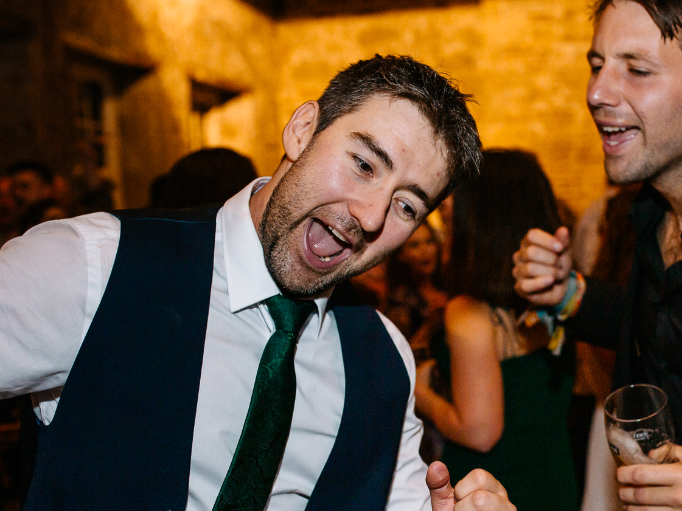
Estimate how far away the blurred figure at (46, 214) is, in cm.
395.5
